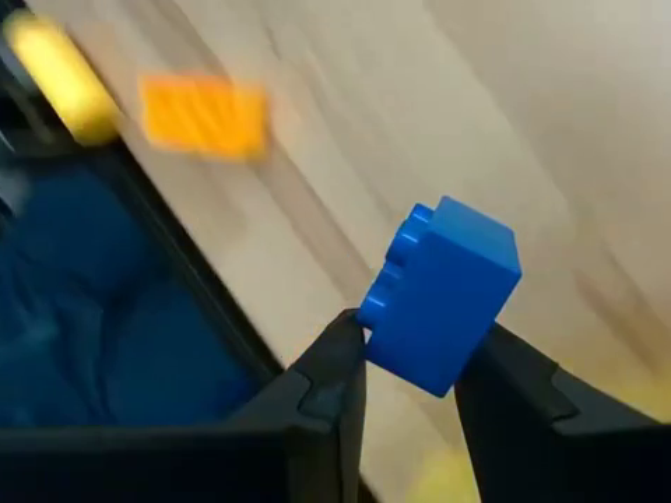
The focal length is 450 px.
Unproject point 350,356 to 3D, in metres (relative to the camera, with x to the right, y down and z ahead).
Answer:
(0.003, 0.017, 0.075)

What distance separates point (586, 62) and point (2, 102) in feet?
0.97

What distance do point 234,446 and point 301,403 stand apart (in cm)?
2.7

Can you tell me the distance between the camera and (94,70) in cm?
28.5

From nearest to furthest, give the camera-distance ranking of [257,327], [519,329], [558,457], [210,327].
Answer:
1. [558,457]
2. [519,329]
3. [257,327]
4. [210,327]

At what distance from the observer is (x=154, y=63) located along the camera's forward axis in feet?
0.85

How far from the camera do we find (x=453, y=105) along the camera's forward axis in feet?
0.60

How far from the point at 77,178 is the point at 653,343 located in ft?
1.12

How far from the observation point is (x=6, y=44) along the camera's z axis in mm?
289

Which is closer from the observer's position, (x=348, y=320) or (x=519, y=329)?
(x=348, y=320)

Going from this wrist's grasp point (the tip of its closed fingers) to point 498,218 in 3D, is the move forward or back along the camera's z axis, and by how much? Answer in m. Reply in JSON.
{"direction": "forward", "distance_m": 0.079}

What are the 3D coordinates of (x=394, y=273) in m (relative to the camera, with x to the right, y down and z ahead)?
(0.012, 0.004, 0.087)

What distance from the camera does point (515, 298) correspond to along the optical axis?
0.19m

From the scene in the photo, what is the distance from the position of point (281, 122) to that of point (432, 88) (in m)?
0.08

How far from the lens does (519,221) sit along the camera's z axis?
0.18 m

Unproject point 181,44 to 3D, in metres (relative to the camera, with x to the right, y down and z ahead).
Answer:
(-0.081, -0.110, 0.245)

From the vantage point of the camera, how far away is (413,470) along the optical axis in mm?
250

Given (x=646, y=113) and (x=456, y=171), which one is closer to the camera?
(x=646, y=113)

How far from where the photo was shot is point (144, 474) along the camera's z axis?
0.122 ft

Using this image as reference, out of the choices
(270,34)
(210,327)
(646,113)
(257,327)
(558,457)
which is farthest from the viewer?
(210,327)

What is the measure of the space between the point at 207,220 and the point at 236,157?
4.7 centimetres

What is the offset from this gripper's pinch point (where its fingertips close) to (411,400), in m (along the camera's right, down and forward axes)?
(0.022, 0.060, 0.128)

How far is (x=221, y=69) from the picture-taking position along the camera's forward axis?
0.776 ft

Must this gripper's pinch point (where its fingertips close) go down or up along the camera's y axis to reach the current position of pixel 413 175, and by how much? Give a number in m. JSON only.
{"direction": "up", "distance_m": 0.052}

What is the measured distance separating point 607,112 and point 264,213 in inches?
6.61

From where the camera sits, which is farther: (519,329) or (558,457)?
(519,329)

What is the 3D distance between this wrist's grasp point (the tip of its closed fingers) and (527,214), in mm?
100
